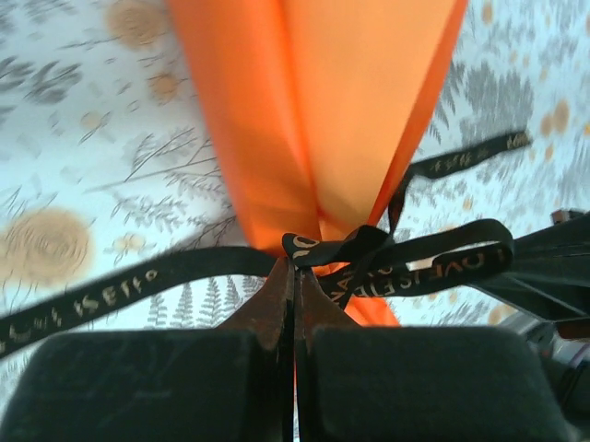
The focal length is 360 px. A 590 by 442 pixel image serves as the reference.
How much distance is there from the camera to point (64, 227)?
211mm

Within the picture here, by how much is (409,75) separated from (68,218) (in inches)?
7.97

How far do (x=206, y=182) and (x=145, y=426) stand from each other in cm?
23.2

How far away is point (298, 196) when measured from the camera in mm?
212

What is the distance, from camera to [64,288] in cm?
21.5

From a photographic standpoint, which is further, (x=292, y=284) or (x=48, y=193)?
(x=48, y=193)

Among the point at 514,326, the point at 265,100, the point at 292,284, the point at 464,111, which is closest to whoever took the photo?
the point at 292,284

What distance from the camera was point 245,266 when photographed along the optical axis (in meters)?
0.27

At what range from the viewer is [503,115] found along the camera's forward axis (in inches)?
16.70

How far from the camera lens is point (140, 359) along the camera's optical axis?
1.26 inches

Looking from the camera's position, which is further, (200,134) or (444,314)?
(444,314)

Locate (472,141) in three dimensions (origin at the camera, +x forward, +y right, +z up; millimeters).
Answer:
(400, 202, 90)

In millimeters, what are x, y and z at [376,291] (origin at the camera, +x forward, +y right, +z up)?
(202, 48, -39)

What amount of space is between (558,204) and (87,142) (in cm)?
60.2

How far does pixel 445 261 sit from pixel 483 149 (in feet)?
0.92

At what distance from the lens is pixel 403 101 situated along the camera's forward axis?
17.1 cm

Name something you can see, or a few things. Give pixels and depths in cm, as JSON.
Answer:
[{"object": "tablecloth", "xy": [55, 183], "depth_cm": 20.6}, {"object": "paper", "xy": [323, 110], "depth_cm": 18.7}, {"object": "ribbon", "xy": [111, 288], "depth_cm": 22.8}]

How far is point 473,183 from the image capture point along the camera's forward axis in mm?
411
